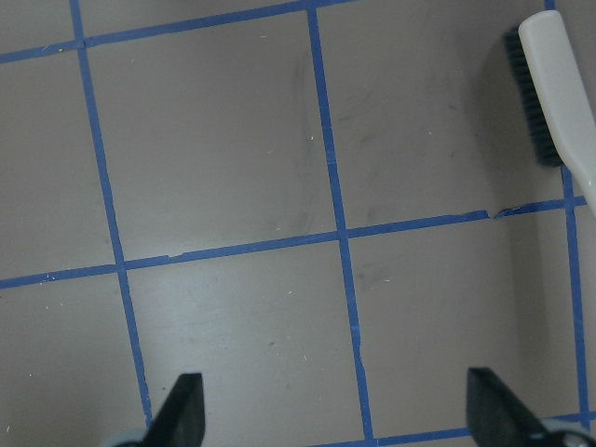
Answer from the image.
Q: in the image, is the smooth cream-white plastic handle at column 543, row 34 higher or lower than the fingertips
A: Higher
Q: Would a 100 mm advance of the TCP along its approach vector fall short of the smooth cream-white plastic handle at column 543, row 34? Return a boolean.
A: True
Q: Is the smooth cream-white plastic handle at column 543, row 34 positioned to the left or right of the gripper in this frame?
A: right
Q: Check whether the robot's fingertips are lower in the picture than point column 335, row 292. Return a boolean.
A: True
